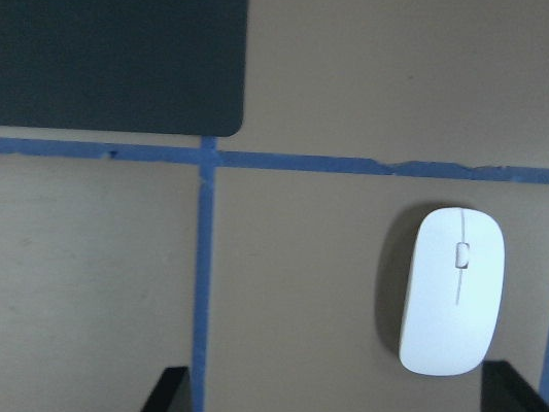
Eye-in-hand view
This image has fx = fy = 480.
[INFO] the point at (333, 152) distance from viewpoint: 29.0 cm.
[INFO] the point at (168, 331) distance from viewpoint: 31.5 cm.
[INFO] the point at (285, 76) distance from viewpoint: 28.1 cm.
[INFO] the point at (466, 165) distance from viewpoint: 29.0 cm.
